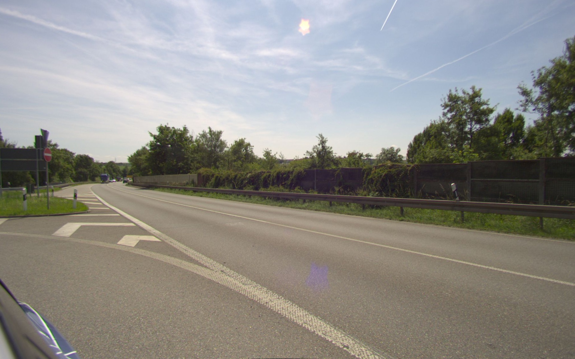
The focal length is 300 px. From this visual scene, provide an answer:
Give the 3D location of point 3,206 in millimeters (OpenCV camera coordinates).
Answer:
(-14113, 1365, 15072)

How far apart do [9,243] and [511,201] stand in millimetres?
14006

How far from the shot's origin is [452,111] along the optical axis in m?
21.8

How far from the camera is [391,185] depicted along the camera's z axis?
1281 cm

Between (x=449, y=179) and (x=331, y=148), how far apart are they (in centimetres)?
1742

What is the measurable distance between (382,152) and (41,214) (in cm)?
4156

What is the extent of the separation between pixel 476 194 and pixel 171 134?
47696mm

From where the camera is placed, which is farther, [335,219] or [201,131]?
[201,131]

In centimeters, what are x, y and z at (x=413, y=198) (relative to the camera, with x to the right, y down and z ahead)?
(516, 76, 1185)

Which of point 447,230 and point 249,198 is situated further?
point 249,198

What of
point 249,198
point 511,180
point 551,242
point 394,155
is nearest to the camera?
point 551,242

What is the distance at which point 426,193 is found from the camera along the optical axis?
11.8 metres

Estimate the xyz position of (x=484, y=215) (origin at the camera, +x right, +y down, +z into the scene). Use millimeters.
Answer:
(6442, 1161, 9564)

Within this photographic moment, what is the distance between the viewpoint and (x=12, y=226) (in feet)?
31.8

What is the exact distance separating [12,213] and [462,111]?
25794 mm

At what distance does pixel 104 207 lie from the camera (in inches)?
672

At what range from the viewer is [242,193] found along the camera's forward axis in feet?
69.7

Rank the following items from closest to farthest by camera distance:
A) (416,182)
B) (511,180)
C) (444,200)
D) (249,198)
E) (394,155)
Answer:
(511,180) < (444,200) < (416,182) < (249,198) < (394,155)

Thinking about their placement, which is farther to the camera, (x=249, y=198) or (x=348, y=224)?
(x=249, y=198)

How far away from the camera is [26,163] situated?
69.8 feet

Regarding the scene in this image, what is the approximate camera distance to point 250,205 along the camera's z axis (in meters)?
18.0

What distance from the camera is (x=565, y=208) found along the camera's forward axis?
7.41m

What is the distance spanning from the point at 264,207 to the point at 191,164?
35829 millimetres
